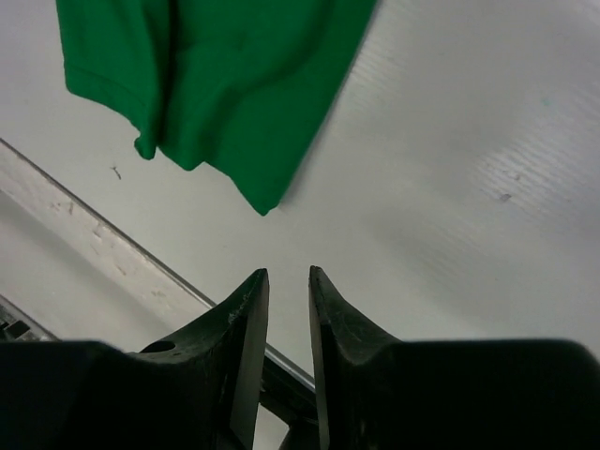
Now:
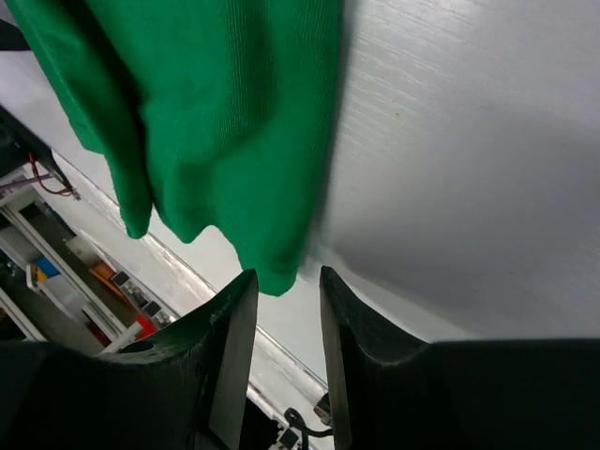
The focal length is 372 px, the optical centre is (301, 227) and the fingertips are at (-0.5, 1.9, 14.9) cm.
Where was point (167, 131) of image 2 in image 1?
[213, 66]
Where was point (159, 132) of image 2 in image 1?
[202, 67]
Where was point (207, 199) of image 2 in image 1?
[221, 129]
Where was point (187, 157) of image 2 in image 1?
[238, 81]
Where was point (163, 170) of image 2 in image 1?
[196, 98]
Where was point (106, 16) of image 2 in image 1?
out of view
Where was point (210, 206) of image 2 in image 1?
[218, 138]
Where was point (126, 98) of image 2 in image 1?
[170, 41]
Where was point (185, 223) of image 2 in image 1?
[196, 148]
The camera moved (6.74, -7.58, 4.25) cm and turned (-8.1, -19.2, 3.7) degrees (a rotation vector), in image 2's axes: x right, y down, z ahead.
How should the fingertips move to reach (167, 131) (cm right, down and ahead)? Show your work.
Match in image 1: (213, 66)
Lens distortion: small
Without the rotation = (213, 66) rotated by (8.1, 19.2, -3.7) degrees = (325, 7)
Shift in x = 325 - 167 = 158 px
Pixels from centre = 325 - 301 = 24 px
Depth = (focal length * move right - pixels from centre * move ahead) / shift = (372 * 6.74 - 24 * 4.25) / 158 = (2507.28 - 102) / 158 = 2405.28 / 158 = 15.2 cm
Right of the camera = (x - centre x) * depth / focal length = (167 - 301) * 15.2 / 372 = -5.5 cm
Down from the camera = (y - centre y) * depth / focal length = (131 - 227) * 15.2 / 372 = -3.9 cm
Offset = (right, down, depth) - fingertips = (-5.5, -3.9, 15.2) - (-0.5, 1.9, 14.9) = (-5.0, -5.8, 0.3) cm
Is that point where the fingertips would close? no
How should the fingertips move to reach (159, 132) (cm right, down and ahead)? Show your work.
Match in image 1: (202, 67)
Lens distortion: small
Without the rotation = (202, 67) rotated by (8.1, 19.2, -3.7) degrees = (314, 11)
Shift in x = 314 - 159 = 155 px
Pixels from centre = 314 - 301 = 13 px
Depth = (focal length * move right - pixels from centre * move ahead) / shift = (372 * 6.74 - 13 * 4.25) / 155 = (2507.28 - 55.25) / 155 = 2452.03 / 155 = 15.8 cm
Right of the camera = (x - centre x) * depth / focal length = (159 - 301) * 15.8 / 372 = -6.0 cm
Down from the camera = (y - centre y) * depth / focal length = (132 - 227) * 15.8 / 372 = -4.0 cm
Offset = (right, down, depth) - fingertips = (-6.0, -4.0, 15.8) - (-0.5, 1.9, 14.9) = (-5.5, -5.9, 0.9) cm
Is that point where the fingertips would close? no
